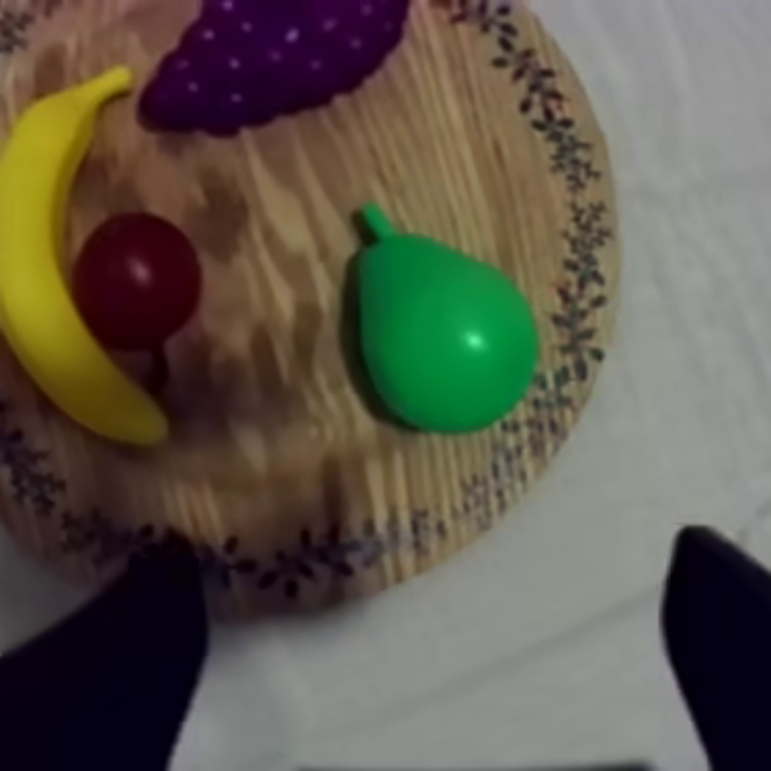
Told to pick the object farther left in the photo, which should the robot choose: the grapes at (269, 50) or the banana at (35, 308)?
the banana

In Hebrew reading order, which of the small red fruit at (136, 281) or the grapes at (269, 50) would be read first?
the grapes

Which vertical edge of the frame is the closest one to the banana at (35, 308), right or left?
left

